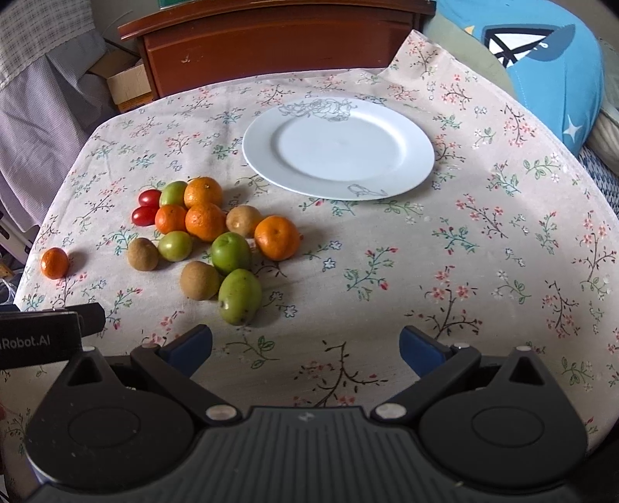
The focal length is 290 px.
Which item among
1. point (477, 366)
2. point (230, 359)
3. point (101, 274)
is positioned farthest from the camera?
point (101, 274)

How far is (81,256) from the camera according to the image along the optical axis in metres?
0.224

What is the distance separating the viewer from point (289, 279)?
20.5cm

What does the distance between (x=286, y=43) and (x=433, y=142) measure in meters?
0.272

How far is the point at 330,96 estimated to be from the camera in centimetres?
35.6

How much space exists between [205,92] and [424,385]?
1.597ft

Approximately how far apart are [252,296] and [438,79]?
0.404 meters

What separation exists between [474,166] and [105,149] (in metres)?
0.502

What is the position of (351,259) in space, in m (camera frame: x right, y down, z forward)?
(0.034, -0.001, 0.214)

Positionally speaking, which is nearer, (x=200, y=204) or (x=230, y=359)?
(x=230, y=359)

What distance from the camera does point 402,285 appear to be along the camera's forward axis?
0.653 feet

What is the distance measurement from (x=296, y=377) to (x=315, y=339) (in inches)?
1.07

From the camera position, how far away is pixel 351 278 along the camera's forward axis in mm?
204

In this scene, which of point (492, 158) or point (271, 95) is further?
point (271, 95)

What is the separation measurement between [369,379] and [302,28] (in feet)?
1.515

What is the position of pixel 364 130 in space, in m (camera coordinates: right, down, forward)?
(0.069, -0.153, 0.311)

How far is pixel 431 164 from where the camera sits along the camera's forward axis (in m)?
0.258

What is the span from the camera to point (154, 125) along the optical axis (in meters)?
0.358

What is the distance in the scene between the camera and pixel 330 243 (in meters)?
0.223

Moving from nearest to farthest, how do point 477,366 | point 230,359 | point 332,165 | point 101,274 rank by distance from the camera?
point 477,366
point 230,359
point 101,274
point 332,165

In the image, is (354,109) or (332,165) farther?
(354,109)

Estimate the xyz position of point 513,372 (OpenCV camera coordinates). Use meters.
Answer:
(0.061, 0.033, 0.064)

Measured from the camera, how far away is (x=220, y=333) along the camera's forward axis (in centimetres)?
18.2
